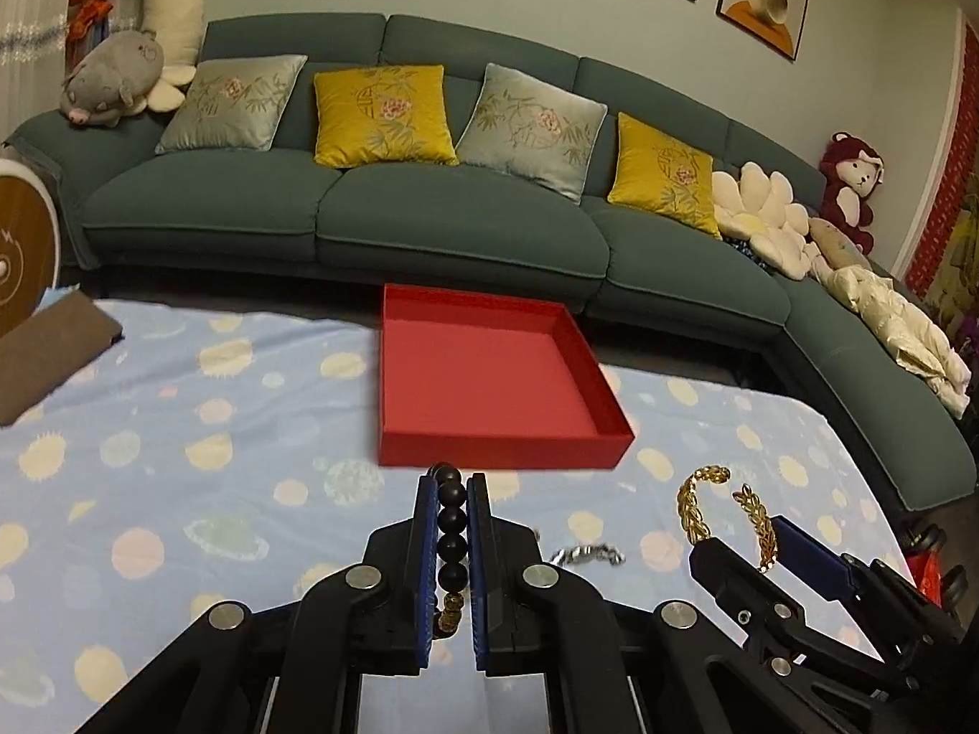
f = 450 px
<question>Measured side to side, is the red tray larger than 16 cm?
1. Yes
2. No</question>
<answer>1</answer>
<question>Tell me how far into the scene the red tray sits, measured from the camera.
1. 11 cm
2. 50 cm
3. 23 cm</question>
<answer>2</answer>
